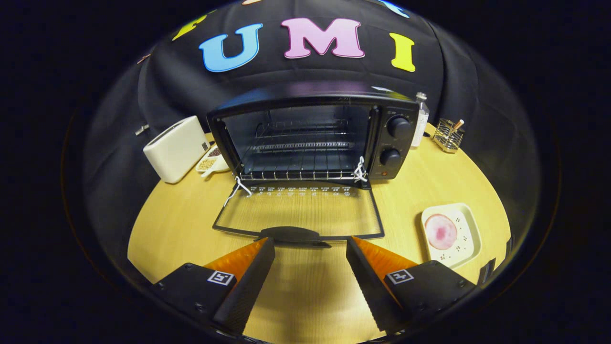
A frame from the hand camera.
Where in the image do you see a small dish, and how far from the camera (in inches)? column 212, row 159, 16 inches
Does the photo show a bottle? yep
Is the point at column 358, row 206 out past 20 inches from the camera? nope
